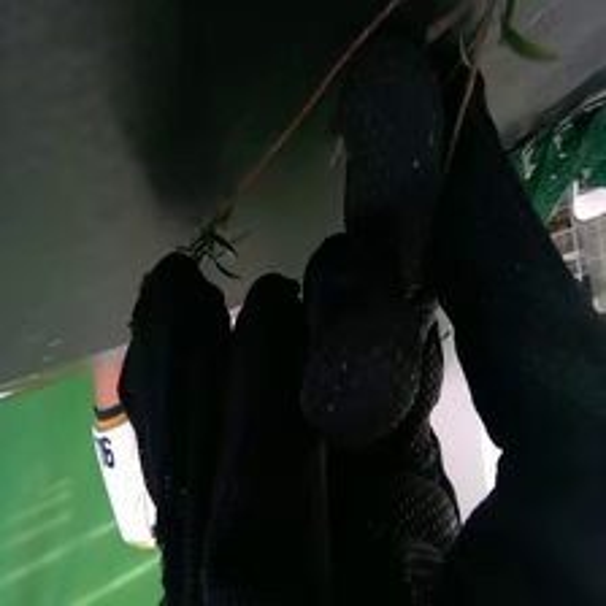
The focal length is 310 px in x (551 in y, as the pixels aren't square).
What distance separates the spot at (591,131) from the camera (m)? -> 0.137 m
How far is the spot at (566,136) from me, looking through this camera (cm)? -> 14.4 cm
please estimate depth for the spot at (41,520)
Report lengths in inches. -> 46.1 in
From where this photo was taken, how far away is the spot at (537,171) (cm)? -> 15.1 cm
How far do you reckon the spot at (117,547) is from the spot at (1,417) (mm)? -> 508 mm
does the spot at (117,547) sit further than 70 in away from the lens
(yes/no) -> no
